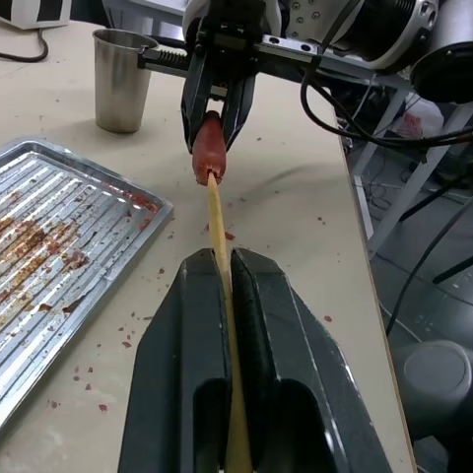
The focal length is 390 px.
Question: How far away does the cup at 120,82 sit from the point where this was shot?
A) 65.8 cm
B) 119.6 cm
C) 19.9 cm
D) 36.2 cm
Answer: D

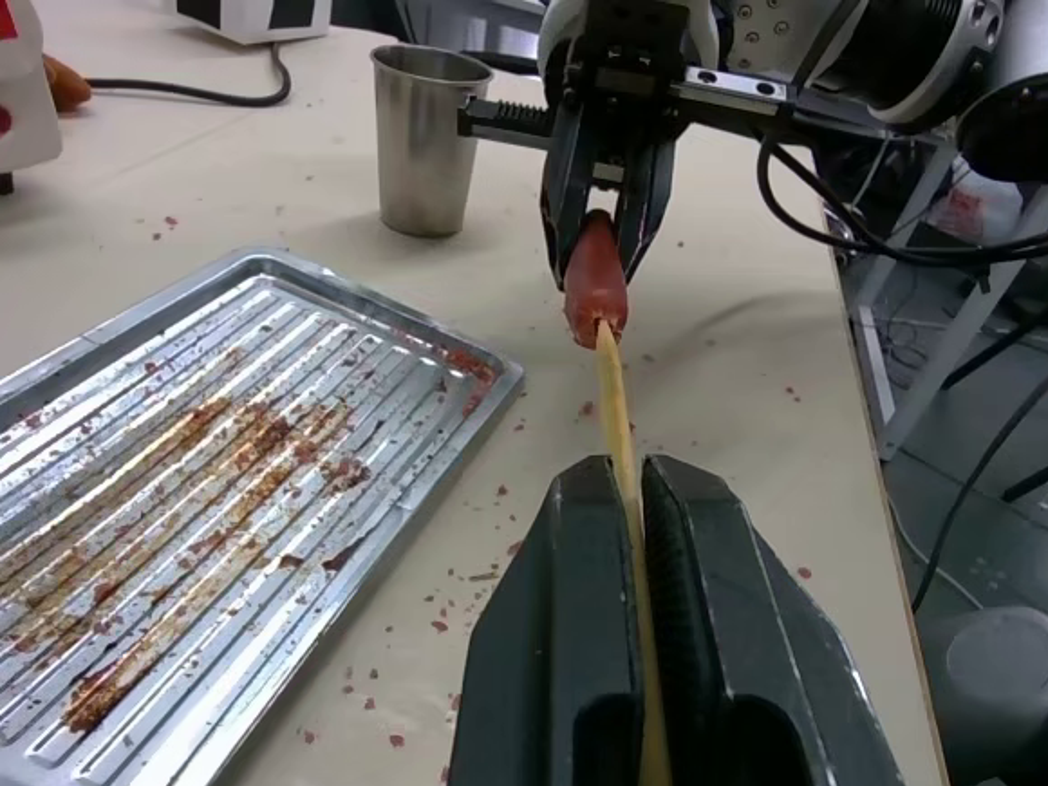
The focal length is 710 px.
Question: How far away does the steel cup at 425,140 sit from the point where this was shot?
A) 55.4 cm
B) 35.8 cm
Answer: B

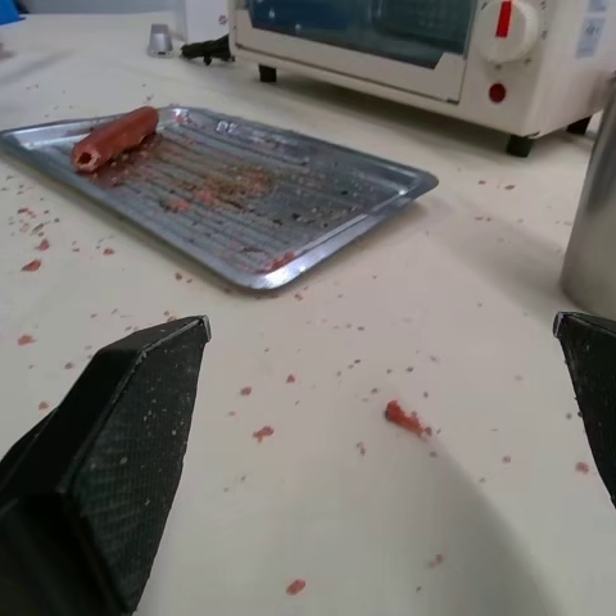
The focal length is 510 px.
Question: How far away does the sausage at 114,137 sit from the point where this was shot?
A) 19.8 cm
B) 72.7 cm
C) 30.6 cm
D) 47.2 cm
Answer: C

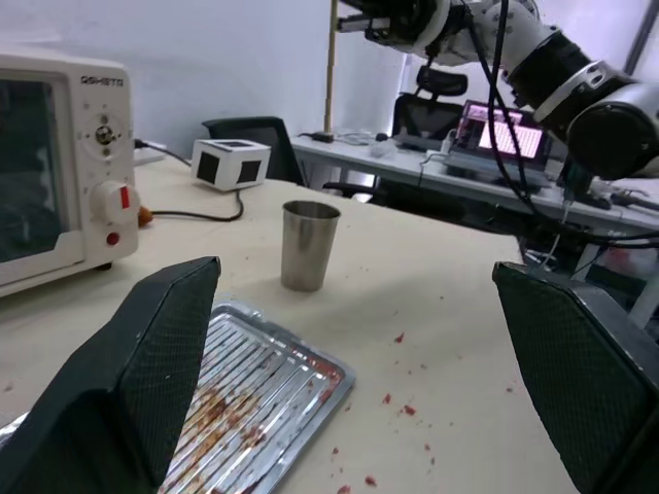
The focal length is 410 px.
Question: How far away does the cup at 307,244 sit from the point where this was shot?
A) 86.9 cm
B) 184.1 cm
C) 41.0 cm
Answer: C

